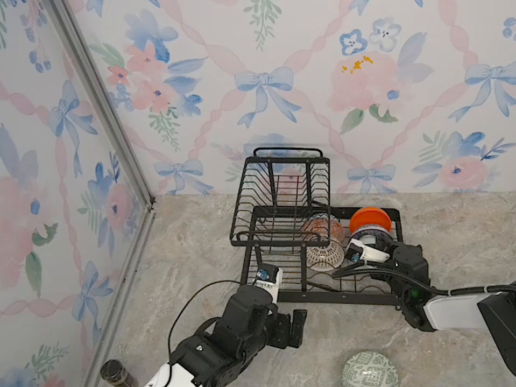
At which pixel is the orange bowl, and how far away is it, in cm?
(367, 216), 107.3 cm
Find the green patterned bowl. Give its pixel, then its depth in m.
(370, 379), 0.873 m
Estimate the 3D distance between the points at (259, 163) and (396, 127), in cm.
39.0
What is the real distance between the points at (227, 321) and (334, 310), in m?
0.44
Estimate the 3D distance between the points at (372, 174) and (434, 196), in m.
0.21
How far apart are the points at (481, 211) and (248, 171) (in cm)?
70.3
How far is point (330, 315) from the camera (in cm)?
98.5
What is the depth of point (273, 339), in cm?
71.3
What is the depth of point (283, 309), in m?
0.99
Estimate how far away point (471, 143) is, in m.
1.12
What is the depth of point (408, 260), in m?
0.78
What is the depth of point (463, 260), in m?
1.09
